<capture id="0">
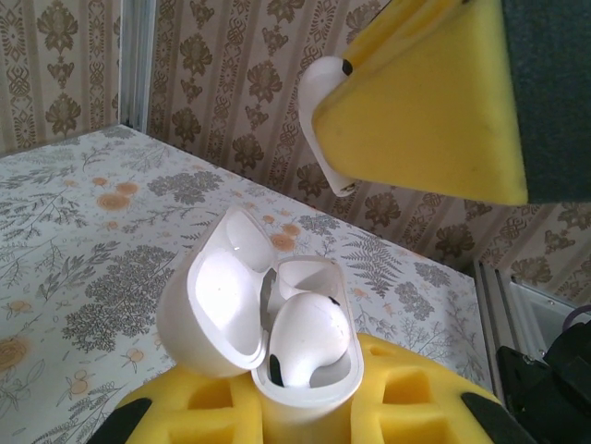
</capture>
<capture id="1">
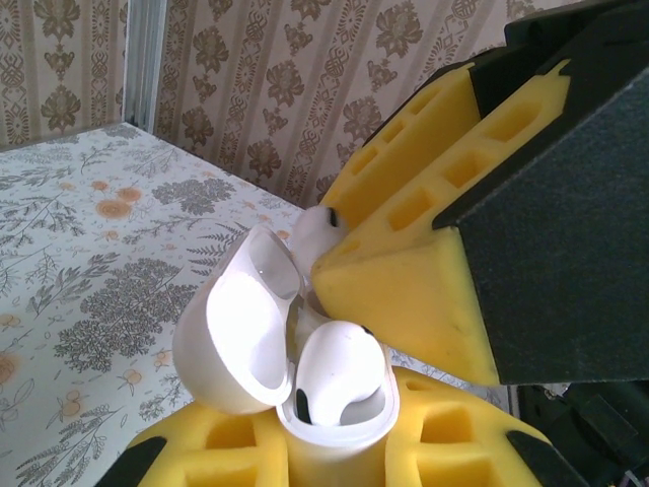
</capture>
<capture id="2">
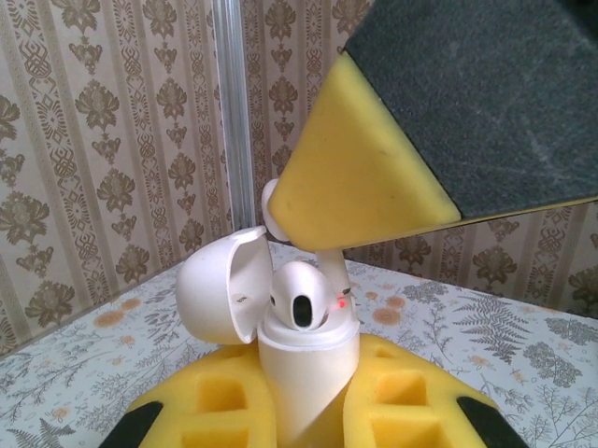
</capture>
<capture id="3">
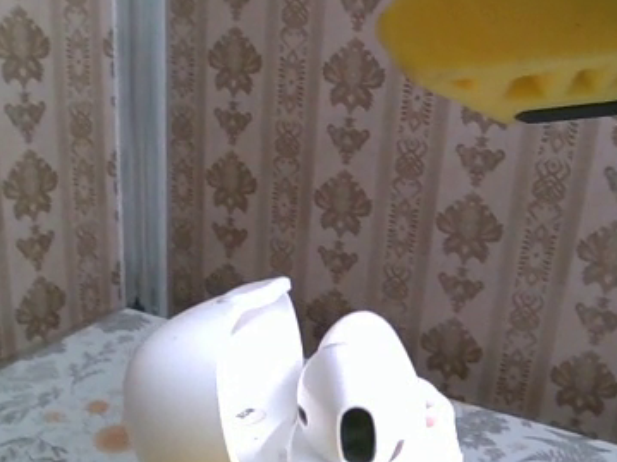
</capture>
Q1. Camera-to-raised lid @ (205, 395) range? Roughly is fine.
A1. 7 cm.

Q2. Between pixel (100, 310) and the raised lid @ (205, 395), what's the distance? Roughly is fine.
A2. 81 cm.

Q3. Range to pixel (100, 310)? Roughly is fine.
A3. 83 cm.

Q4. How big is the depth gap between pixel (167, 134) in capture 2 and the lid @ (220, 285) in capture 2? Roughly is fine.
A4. 60 cm.

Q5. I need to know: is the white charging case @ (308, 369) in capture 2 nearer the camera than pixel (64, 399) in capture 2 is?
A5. Yes.

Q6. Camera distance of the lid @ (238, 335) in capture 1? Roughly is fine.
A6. 6 cm.

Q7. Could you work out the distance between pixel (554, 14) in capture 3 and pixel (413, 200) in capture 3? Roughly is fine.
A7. 56 cm.

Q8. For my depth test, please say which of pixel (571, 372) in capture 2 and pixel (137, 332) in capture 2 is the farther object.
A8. Pixel (137, 332) in capture 2.

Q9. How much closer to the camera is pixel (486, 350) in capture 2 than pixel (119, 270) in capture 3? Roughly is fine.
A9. 39 cm.

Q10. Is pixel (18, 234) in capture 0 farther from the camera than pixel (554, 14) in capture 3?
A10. Yes.

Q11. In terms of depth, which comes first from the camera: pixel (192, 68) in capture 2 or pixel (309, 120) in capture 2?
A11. Pixel (309, 120) in capture 2.

